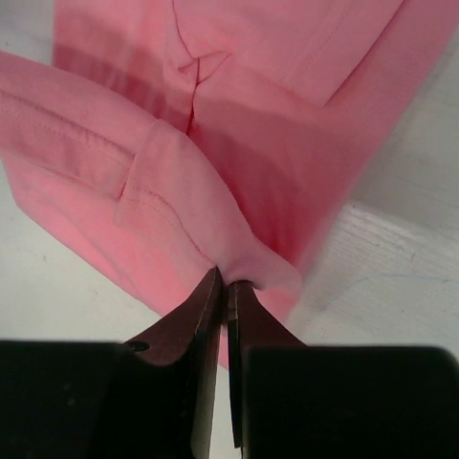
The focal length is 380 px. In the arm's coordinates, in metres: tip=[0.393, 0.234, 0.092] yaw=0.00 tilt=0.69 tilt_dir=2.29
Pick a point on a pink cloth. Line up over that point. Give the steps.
Pink cloth: pixel (199, 134)
Where the gripper would land: (290, 225)
Offset right in the image ≈ -0.051 m
Offset up in the image ≈ 0.046 m
Image right, in the arm's axes = (cos(yaw), sin(yaw)) = (cos(0.00), sin(0.00)) = (1.000, 0.000)
Image up, in the arm's axes = (-sin(yaw), cos(yaw)) = (0.000, 1.000)
Move = offset right × image right + offset up × image up = -0.051 × (1.000, 0.000) + 0.046 × (0.000, 1.000) = (-0.051, 0.046) m
Target = tip + move = (0.393, 0.234) + (-0.051, 0.046) = (0.342, 0.280) m
Distance to move = √((-0.051)² + 0.046²) = 0.069 m
Lined up before moving (within 0.02 m)? 0.069 ≥ 0.02, so no
